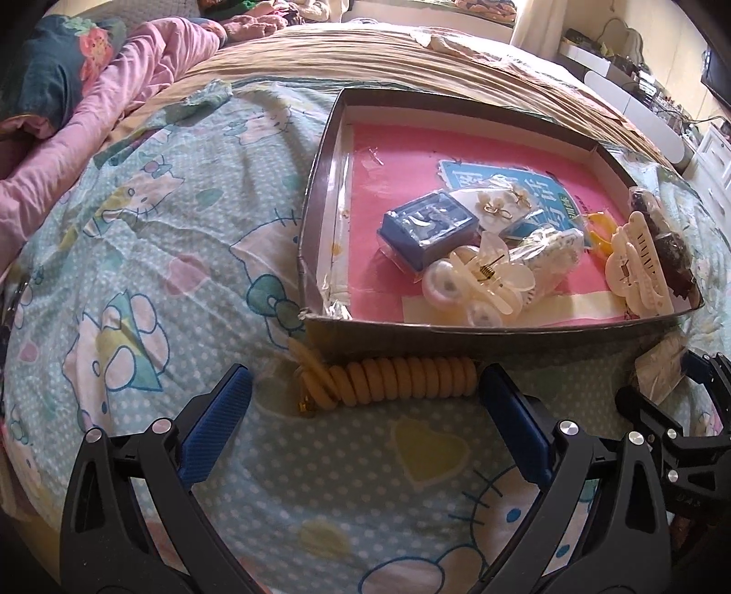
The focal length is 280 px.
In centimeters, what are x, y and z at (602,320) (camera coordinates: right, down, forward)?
(14.8, 1.8, 12.8)

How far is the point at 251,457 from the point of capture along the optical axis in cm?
9.1

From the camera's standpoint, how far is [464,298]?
0.107 m

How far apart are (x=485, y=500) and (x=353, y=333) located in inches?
3.48

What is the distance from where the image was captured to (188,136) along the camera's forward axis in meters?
0.248

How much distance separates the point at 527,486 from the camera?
0.276 ft

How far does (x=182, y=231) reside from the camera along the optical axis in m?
0.161

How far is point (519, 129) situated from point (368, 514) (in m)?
0.331

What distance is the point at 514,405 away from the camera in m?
0.080

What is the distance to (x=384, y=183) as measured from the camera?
0.182 m

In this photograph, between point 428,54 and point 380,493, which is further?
point 428,54

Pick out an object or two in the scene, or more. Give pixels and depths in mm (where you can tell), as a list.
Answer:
- blue cartoon-print sheet (159, 229): 164 mm
- yellow spiral hair tie (389, 377)
- shallow cardboard box (315, 220): 122 mm

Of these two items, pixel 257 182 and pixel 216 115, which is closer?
pixel 257 182

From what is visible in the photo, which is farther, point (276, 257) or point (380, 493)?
point (276, 257)

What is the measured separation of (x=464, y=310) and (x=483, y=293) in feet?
0.034

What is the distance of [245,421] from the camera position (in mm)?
99

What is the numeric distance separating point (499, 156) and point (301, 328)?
0.226 m

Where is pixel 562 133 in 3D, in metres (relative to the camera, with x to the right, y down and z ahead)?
(0.219, -0.175, 0.218)
